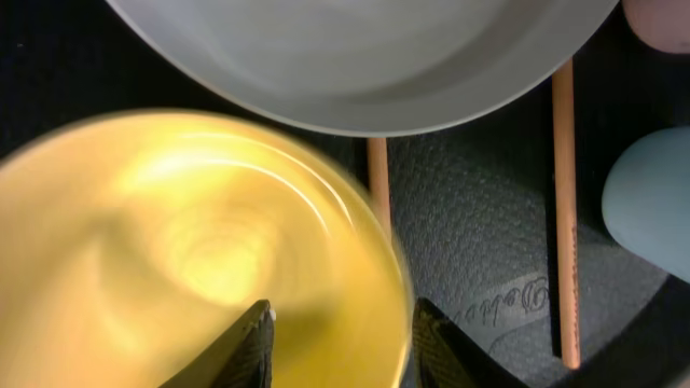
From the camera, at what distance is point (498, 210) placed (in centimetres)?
15.3

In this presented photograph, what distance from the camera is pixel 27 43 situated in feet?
0.376

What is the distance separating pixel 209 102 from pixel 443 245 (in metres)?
0.110

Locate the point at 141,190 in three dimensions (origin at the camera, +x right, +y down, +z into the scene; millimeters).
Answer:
(-68, -2, 117)

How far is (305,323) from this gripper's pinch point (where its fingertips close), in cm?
5.2

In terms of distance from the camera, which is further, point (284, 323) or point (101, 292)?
point (284, 323)

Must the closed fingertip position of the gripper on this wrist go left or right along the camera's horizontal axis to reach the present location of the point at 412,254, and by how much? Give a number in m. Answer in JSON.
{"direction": "right", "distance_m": 0.030}

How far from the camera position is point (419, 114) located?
4.56 inches

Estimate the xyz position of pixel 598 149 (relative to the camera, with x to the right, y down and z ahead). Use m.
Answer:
(0.112, -0.020, 0.154)

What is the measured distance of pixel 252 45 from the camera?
0.117 m

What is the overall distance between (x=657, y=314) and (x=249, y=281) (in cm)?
20.3

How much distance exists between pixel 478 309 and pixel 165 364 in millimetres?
134

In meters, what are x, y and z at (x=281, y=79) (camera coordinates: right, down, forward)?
(-0.021, -0.039, 0.118)

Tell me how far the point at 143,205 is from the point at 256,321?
69mm

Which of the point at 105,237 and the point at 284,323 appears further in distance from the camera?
the point at 284,323

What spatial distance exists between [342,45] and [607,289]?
0.557 ft

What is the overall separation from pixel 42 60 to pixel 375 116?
11.3cm

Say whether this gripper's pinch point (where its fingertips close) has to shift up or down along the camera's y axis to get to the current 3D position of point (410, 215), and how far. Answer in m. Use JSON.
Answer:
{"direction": "up", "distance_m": 0.025}

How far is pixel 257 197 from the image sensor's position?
0.130 metres

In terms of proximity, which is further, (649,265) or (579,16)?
(649,265)

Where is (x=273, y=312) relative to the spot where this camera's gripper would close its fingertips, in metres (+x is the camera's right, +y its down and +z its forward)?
(-0.028, 0.013, 0.045)

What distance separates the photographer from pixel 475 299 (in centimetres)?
16.0

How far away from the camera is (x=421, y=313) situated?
0.085 metres

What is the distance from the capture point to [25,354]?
10.3 cm

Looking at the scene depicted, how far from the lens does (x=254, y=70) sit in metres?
0.116
